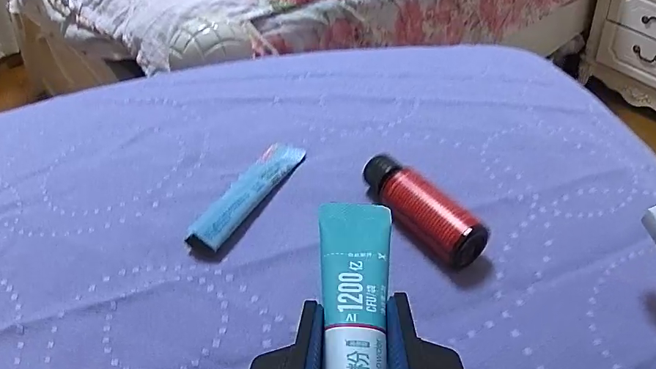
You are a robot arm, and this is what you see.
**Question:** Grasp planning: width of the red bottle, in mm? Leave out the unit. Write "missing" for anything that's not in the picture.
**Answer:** 26

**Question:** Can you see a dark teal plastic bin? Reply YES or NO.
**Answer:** NO

